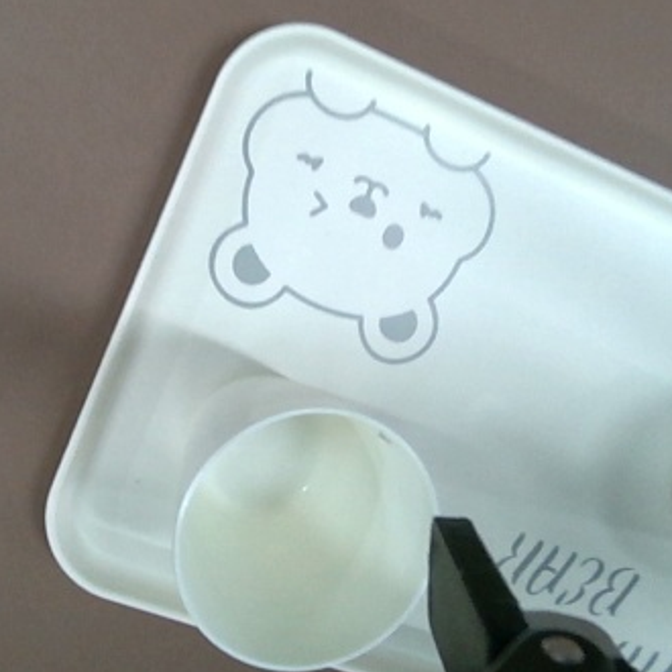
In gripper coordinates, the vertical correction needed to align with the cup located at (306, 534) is 4.5cm down.
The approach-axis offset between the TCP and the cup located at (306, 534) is 11.3cm.
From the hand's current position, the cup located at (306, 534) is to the right.
